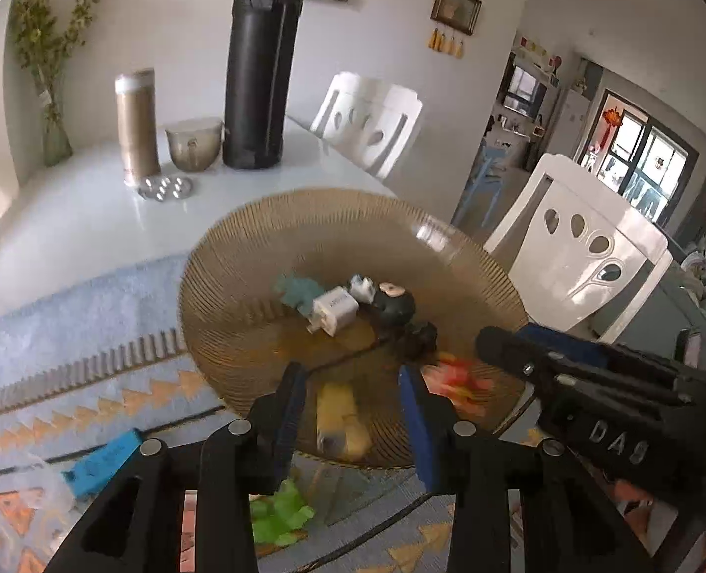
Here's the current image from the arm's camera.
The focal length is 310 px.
The brown tumbler located at (136, 125) is farther from the camera than the blurred red figurine located at (454, 375) by 0.143 metres.
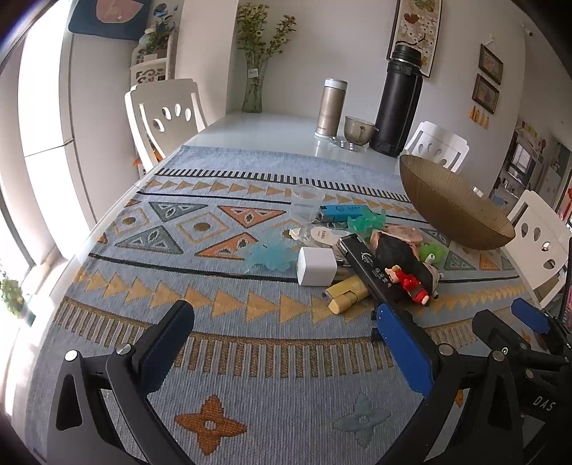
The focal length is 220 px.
The pale blue jelly toy located at (266, 256) is farther from the camera than the long black case located at (372, 274) by 0.032 metres.
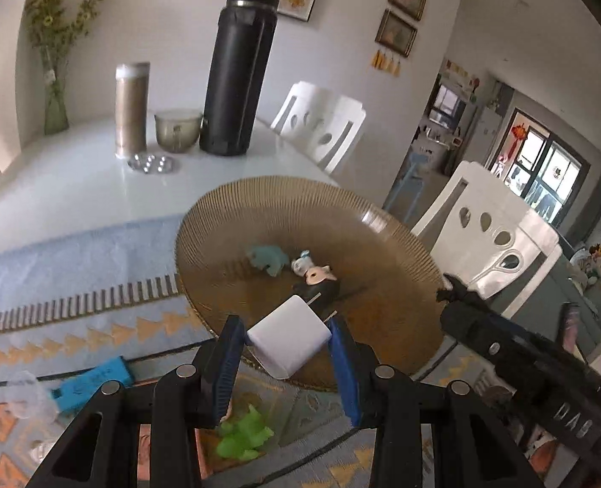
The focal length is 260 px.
The big round brown ribbed dish located at (371, 226) is farther from the camera than the little doll located at (316, 271) by 0.063 metres.
